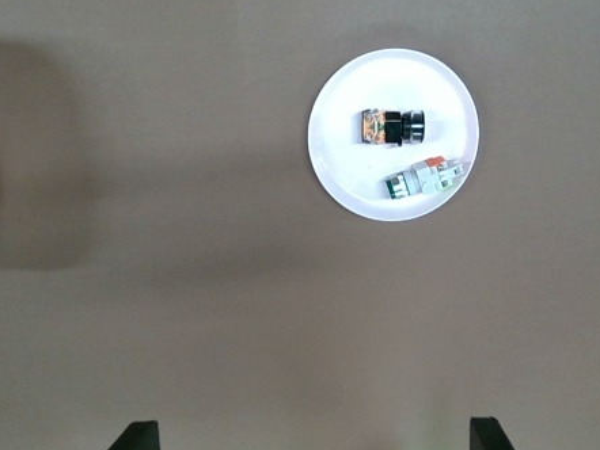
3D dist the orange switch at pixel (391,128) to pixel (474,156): 0.099 m.
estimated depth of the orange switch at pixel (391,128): 0.537 m.
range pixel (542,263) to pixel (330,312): 0.261 m.
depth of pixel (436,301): 0.623 m.
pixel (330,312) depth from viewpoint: 0.637 m.
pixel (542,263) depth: 0.600 m.
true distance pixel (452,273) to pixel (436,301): 0.041 m.
